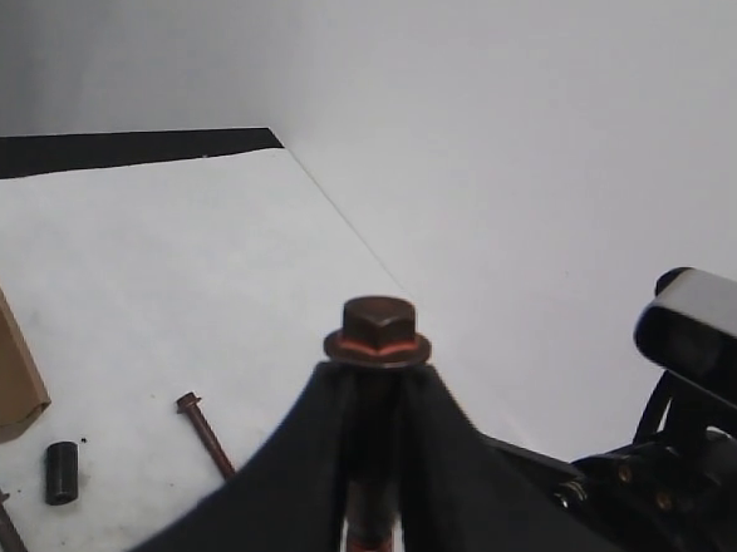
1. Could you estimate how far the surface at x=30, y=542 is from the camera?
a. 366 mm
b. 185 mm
a
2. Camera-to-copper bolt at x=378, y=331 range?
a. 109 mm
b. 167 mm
a
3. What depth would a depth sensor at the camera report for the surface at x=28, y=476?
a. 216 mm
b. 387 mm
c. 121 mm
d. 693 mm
b
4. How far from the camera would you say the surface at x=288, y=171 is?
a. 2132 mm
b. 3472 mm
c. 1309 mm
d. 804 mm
d
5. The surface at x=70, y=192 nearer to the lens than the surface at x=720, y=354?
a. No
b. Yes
a
